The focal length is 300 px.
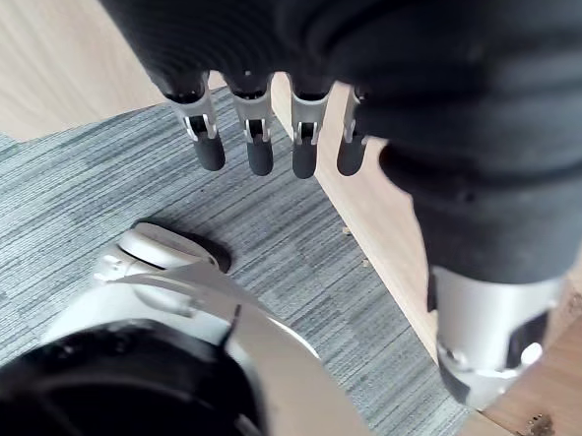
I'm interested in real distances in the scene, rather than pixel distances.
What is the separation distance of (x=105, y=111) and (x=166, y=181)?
14.6 centimetres

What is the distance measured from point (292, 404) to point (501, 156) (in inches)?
3.75

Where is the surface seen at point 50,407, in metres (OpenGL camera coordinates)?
(-0.061, -0.049, -0.076)

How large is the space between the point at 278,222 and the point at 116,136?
344mm

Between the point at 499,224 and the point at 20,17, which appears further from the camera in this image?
the point at 20,17

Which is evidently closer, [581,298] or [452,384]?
[452,384]

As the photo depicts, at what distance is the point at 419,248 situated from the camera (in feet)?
1.976

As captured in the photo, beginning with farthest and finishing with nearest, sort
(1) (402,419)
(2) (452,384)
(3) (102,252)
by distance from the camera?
(1) (402,419)
(3) (102,252)
(2) (452,384)

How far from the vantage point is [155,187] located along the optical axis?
57.8 cm

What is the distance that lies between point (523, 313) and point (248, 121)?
0.135m

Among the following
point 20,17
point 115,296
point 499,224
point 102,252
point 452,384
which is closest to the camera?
point 499,224

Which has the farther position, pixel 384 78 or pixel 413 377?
pixel 413 377

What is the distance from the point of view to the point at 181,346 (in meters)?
0.107

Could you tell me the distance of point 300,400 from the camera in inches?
3.96

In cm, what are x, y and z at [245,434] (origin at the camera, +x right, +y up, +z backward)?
(-1.3, -6.4, -8.8)

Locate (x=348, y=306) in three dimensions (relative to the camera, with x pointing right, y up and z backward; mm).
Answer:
(121, -187, -624)

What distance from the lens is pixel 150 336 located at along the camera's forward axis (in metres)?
0.109

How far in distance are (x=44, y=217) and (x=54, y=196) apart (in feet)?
0.130

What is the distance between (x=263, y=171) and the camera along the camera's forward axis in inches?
7.47

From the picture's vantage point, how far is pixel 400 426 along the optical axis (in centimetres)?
61.6

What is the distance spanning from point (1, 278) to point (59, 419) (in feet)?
2.043

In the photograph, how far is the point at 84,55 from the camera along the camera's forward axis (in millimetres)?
376

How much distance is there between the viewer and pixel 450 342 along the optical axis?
0.059 metres
